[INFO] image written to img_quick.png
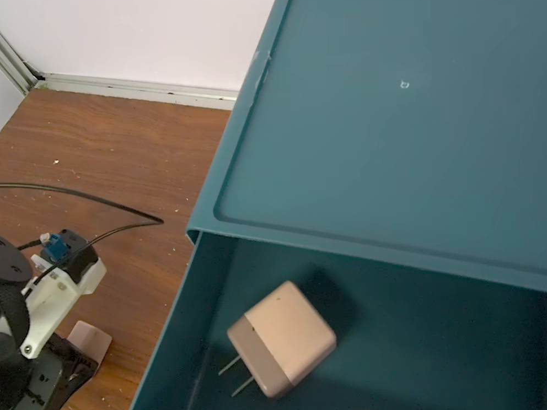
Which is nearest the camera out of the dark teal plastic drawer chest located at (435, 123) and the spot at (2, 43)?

dark teal plastic drawer chest located at (435, 123)

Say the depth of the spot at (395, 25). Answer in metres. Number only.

0.249

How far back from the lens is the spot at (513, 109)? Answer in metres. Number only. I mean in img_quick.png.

0.199

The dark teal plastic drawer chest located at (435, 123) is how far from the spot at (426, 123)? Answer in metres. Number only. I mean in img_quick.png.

0.004

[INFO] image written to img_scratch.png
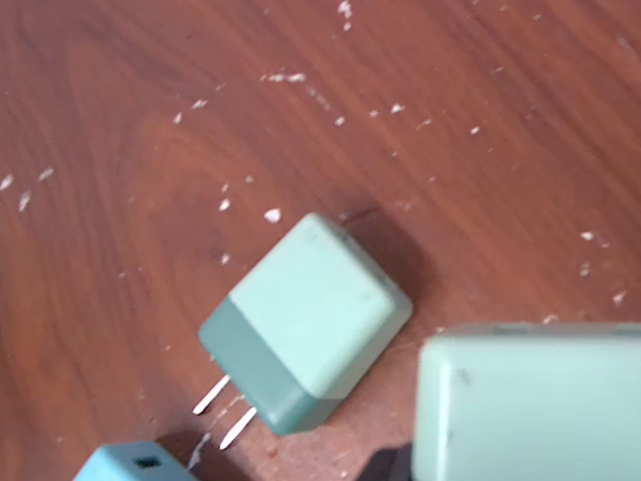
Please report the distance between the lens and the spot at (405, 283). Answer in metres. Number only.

0.233

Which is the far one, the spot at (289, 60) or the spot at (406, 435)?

spot at (289, 60)

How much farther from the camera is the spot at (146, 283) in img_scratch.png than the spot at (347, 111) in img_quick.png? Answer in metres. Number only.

0.056

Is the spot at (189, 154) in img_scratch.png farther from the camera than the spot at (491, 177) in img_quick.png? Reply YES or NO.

YES

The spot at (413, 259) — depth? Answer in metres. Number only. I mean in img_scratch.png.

0.233

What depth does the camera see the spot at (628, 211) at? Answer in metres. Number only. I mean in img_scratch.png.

0.205

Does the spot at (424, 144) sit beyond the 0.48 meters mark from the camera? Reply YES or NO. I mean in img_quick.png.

NO

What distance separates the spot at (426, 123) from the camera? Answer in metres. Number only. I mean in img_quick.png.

0.204

